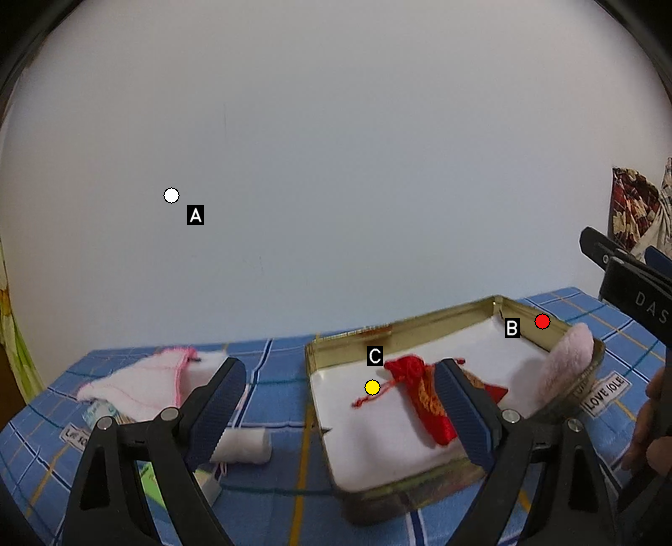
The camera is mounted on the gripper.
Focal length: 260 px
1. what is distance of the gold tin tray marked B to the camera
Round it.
0.29 metres
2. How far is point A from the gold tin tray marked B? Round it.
0.64 metres
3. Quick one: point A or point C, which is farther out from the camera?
point A
